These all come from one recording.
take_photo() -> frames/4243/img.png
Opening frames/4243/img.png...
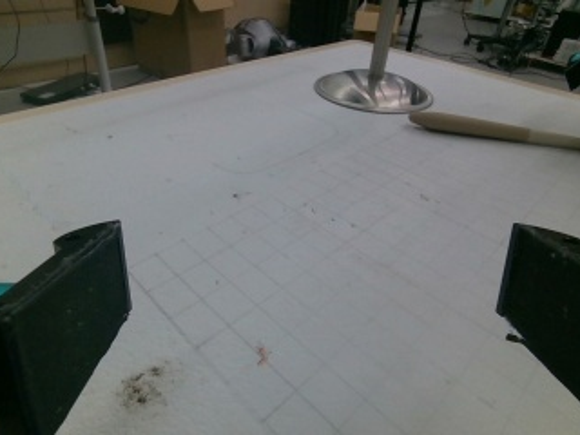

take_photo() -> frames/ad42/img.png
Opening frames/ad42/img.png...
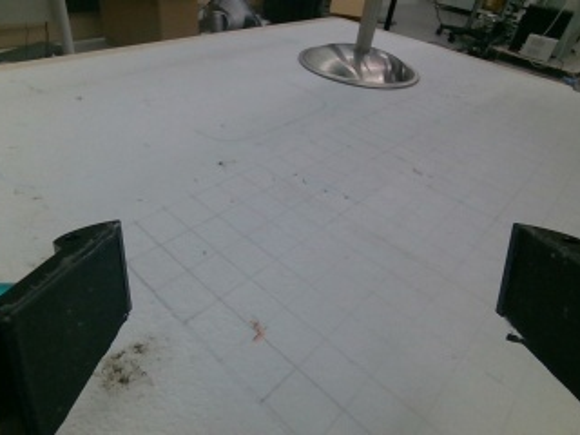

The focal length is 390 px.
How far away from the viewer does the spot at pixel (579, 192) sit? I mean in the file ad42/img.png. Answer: 31.3cm
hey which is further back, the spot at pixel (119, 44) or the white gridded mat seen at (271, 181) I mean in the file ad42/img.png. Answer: the spot at pixel (119, 44)
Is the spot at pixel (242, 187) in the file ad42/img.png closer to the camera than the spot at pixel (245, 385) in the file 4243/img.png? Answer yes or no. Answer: no
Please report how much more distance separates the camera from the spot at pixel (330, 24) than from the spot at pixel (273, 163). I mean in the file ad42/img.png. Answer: 38.0cm
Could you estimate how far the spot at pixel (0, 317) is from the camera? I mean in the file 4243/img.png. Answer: 5.4cm
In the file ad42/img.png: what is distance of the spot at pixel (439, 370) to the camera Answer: 17.1cm
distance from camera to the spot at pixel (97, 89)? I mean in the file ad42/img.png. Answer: 34.8cm
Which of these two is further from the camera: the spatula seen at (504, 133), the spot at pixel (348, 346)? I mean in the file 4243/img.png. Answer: the spatula seen at (504, 133)
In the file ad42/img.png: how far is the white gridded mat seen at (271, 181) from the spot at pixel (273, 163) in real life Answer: 2.4cm
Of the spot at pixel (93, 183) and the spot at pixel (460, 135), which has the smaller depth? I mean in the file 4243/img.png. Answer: the spot at pixel (93, 183)
